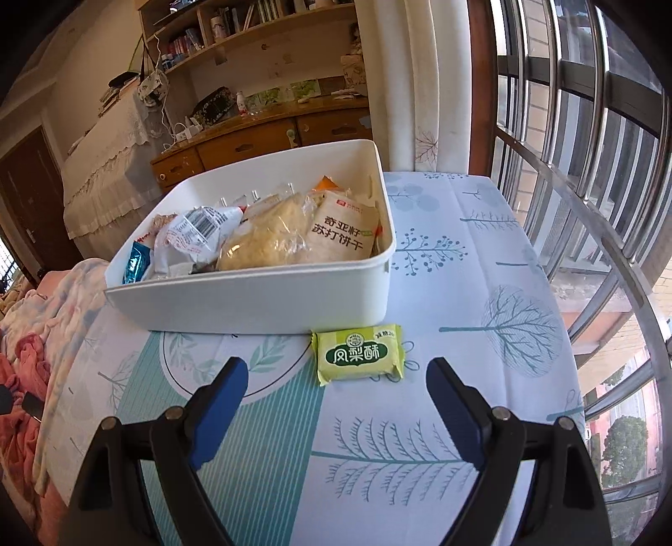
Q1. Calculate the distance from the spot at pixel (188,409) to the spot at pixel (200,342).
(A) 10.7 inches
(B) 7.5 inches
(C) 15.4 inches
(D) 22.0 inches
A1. B

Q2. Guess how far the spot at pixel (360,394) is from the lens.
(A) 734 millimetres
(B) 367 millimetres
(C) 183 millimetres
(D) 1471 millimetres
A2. C

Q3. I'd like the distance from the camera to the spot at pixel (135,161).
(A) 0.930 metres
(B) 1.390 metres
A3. A

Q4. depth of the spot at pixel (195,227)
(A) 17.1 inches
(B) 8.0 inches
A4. B

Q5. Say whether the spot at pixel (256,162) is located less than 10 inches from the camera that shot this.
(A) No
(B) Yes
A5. A

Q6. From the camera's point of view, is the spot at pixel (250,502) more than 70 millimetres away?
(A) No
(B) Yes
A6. B

